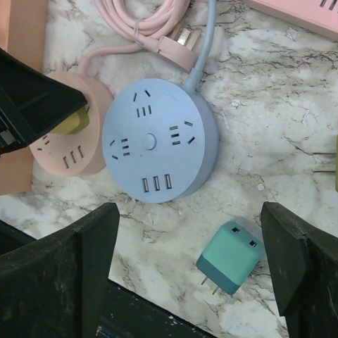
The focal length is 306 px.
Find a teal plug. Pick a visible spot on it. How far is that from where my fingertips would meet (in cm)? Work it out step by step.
Where the fingertips would meet: pixel (190, 208), depth: about 14.9 cm
Teal plug: pixel (229, 257), depth: about 24.5 cm
Forward = object depth - fingertip depth = 24.5 - 14.9 = 9.6 cm
Right of the fingertips: about 2.7 cm
Down from the fingertips: about 5.1 cm
Distance = sqrt(forward^2 + right^2 + down^2) = sqrt(9.6^2 + 2.7^2 + 5.1^2) = 11.2 cm
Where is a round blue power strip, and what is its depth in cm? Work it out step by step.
Position in the image: (159, 141)
Edge pixels: (160, 79), (160, 202)
Span in pixels = 202 - 79 = 123 px
Physical span: about 10.4 cm
Depth = focal length * physical span / span in pixels = 306 * 10.4 / 123 = 25.9 cm
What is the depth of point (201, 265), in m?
0.256
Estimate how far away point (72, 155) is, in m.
0.307
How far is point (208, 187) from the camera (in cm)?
27.7
